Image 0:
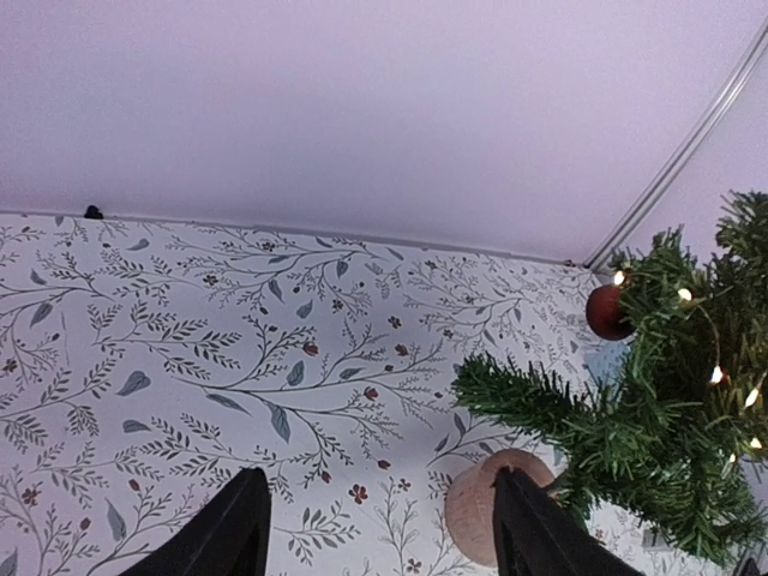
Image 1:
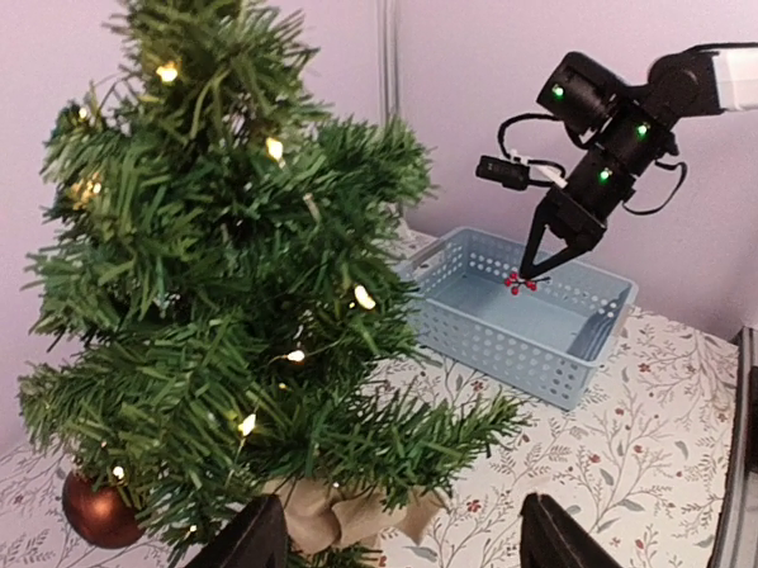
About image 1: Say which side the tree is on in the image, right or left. left
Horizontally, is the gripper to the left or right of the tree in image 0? left
